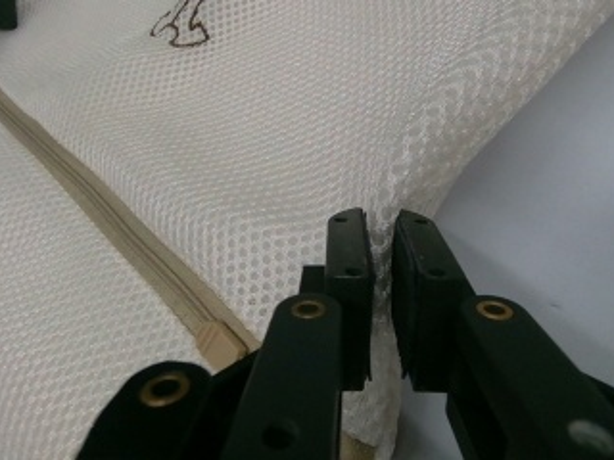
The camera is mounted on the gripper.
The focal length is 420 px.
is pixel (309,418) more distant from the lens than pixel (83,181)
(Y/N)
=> N
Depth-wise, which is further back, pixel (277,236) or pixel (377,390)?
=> pixel (277,236)
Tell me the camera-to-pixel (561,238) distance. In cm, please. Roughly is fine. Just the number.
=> 12
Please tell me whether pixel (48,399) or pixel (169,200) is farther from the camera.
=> pixel (169,200)
